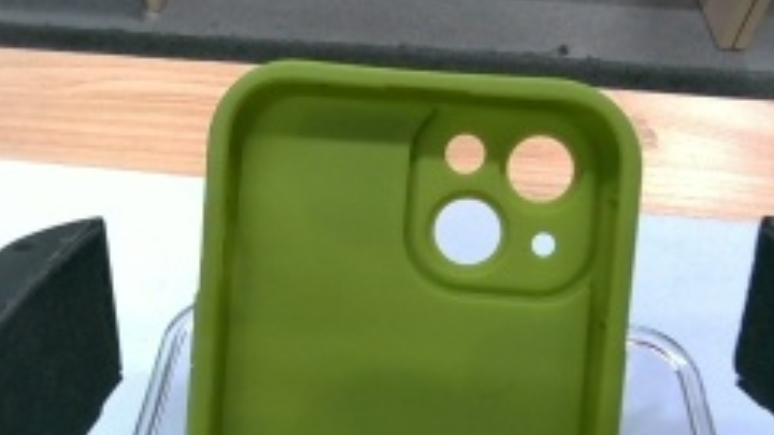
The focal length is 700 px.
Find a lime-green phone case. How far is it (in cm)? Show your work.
Position in the image: (404, 381)
Opposite edges: (197, 321), (625, 354)
Apparent span = sqrt((625 - 197)^2 + (354 - 321)^2) = 429 px
Real span: about 7.7 cm
Distance from the camera = focal length * real span / apparent span = 700 * 7.7 / 429 = 12.6 cm
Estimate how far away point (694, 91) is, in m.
1.296
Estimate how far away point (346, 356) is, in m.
0.131
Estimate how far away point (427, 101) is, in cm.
12.9
